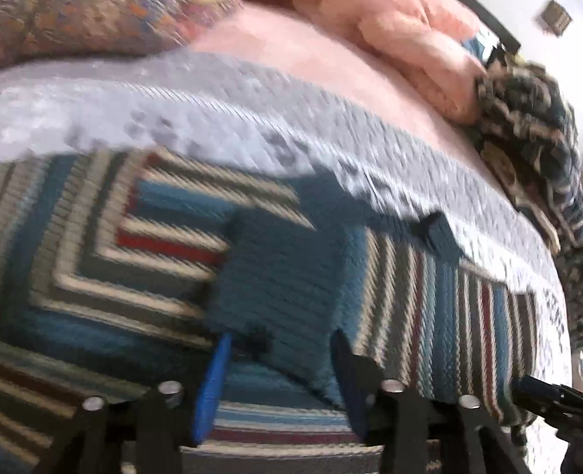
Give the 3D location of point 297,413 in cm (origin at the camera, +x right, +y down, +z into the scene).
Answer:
(0.5, 10.0, 12.9)

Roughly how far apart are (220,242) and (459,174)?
417 millimetres

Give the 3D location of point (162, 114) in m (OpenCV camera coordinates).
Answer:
(-0.121, -0.122, 0.219)

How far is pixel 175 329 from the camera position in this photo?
0.425 ft

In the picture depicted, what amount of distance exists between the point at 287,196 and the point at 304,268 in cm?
5.8

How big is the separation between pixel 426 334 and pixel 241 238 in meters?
0.157

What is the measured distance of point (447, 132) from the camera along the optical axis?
495mm

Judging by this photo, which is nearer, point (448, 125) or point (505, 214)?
point (505, 214)

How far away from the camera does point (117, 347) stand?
0.111 metres

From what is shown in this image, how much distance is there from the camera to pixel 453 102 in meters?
0.498

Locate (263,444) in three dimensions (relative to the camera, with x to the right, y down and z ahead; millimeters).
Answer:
(-14, 111, 113)

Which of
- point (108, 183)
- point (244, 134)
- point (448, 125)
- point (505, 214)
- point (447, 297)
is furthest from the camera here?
point (448, 125)

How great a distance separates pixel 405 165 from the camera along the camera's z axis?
32.7 centimetres

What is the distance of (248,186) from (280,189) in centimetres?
2.4

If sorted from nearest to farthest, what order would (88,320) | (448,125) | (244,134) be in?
(88,320) → (244,134) → (448,125)

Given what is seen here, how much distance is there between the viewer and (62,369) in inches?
3.50

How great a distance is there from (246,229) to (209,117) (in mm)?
137

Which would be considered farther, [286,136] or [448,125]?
[448,125]

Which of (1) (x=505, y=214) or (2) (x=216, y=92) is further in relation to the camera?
(1) (x=505, y=214)

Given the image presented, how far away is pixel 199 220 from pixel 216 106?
149 mm

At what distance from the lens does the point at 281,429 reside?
0.398 ft

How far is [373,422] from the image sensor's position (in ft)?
0.200

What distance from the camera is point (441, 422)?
0.189ft
